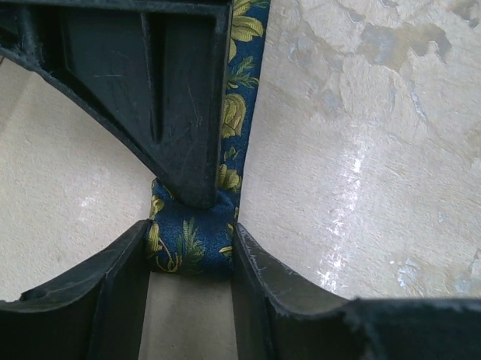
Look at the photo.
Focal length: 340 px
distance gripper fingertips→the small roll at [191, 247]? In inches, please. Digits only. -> 0.7
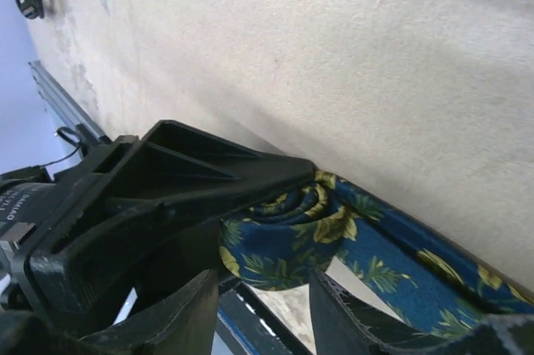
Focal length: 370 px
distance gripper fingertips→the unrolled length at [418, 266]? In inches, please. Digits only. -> 2.5
